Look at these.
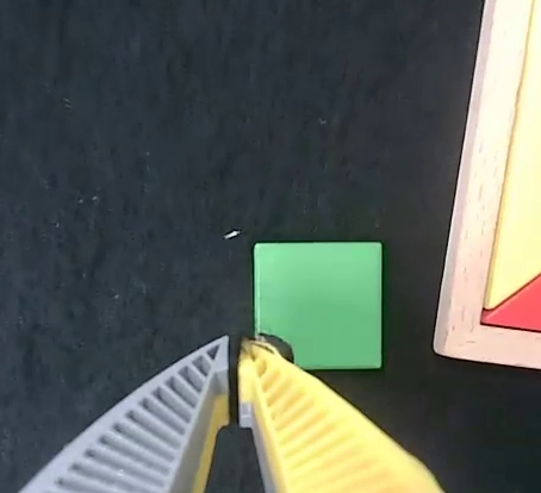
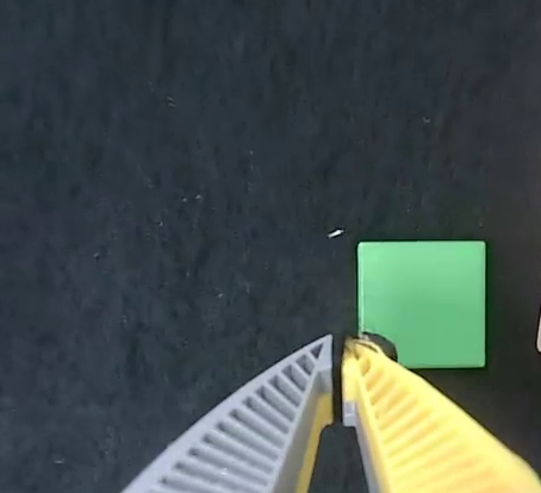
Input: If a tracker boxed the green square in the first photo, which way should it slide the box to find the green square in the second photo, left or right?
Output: right
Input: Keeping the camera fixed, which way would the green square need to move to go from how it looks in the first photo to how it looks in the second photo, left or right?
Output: right
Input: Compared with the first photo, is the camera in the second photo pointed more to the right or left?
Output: left
